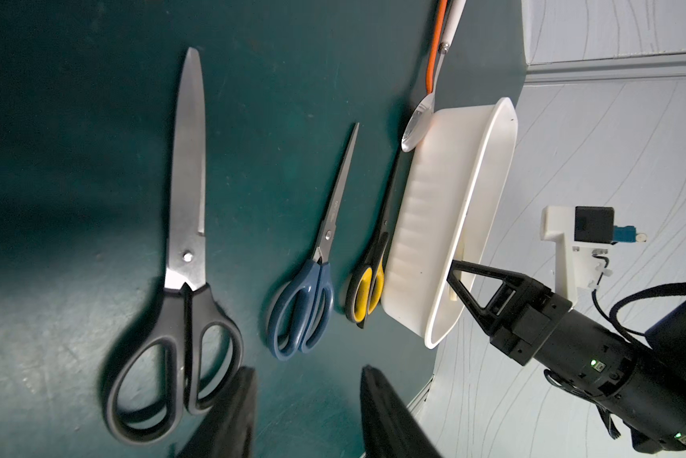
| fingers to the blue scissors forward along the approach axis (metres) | 0.092 |
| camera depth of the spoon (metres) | 0.248 |
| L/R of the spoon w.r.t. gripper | right |
